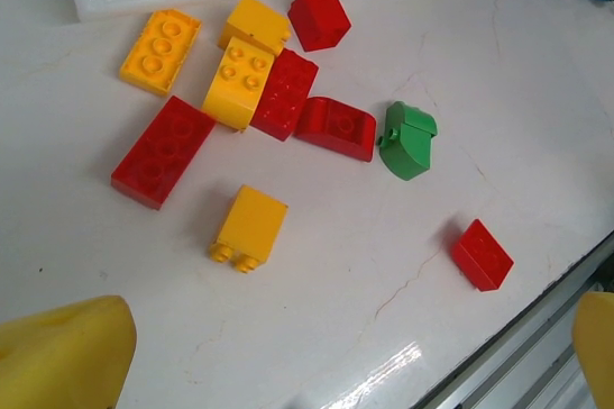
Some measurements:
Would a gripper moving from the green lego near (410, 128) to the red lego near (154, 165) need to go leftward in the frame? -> yes
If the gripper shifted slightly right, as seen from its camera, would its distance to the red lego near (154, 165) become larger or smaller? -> larger
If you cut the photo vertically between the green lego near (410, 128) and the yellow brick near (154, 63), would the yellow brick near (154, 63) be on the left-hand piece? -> yes
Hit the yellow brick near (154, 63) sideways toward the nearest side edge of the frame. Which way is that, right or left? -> left
